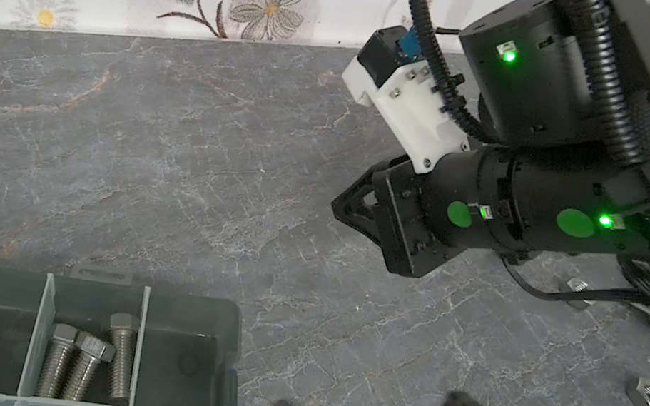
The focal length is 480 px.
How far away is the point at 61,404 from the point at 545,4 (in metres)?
0.30

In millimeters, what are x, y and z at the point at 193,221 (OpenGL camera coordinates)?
(-118, -16, -418)

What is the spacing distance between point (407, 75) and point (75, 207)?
28.2cm

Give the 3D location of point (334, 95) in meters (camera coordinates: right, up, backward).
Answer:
(0.007, 0.122, -0.586)

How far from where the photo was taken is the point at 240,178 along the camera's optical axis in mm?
464

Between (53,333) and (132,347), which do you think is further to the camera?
(132,347)

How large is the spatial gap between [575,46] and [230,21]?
458 millimetres

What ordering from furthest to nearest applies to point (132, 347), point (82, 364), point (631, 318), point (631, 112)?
point (631, 318)
point (132, 347)
point (82, 364)
point (631, 112)

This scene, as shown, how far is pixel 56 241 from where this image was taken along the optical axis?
357mm

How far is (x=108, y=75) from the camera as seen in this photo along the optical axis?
0.47m

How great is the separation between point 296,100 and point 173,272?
0.26 m

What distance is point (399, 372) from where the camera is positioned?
1.371 ft

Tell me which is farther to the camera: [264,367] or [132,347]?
[264,367]

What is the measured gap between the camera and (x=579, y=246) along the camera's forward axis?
0.28 meters

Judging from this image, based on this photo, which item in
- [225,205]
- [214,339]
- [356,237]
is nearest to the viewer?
[214,339]

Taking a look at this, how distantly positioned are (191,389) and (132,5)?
16.56 inches

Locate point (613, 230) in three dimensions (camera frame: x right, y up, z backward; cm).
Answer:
(12.3, -0.9, -26.0)

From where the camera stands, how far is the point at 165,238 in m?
0.40

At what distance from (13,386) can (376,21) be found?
1.964ft

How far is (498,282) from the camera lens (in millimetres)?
509

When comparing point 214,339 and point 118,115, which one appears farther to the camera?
point 118,115

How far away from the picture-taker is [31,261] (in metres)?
0.34

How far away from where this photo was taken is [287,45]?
615mm
